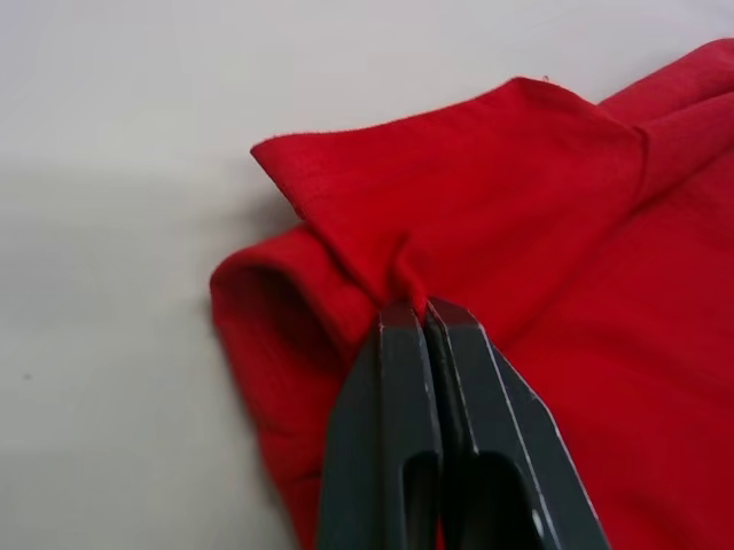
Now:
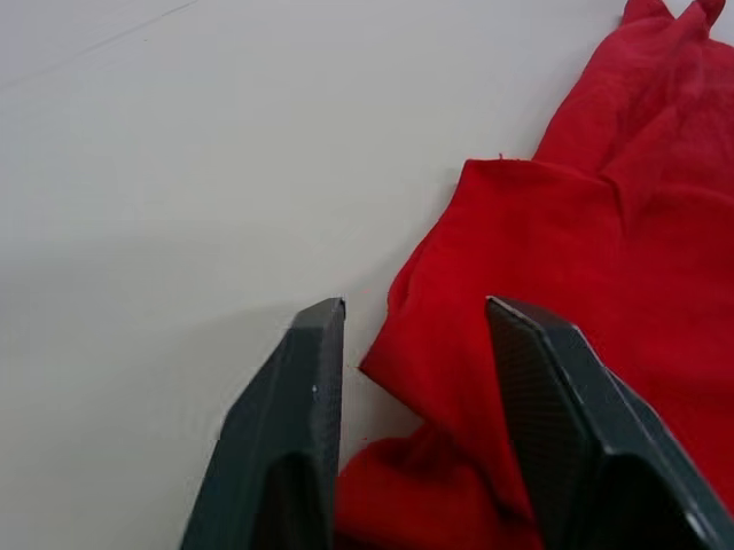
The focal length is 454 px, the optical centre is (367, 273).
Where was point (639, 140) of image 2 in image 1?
[688, 116]
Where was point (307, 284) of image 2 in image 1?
hidden
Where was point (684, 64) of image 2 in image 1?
out of view
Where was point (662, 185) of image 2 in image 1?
[699, 160]
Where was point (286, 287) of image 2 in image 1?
hidden
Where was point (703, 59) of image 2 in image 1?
out of view
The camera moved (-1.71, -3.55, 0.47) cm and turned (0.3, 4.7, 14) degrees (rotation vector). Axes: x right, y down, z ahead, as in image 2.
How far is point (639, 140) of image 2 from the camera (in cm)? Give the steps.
Match in image 1: (688, 116)
Lens distortion: small
Corrected for the turn = (688, 116) rotated by (-0.3, -4.7, -14) degrees = (591, 61)
Shift in y = 61 − 140 = -79 px
Pixels from centre = 61 − 273 = -212 px
Depth = (focal length × move down − pixels from centre × move ahead) ÷ shift = (454 × (-3.55) − (-212) × 0.47) ÷ (-79) = (-1611.7 − (-99.64)) ÷ (-79) = -1512.06 ÷ (-79) = 19.1 cm
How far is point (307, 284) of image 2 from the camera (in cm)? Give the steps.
Match in image 1: hidden, so can't triangulate
Estimated depth ≈ 13.3 cm
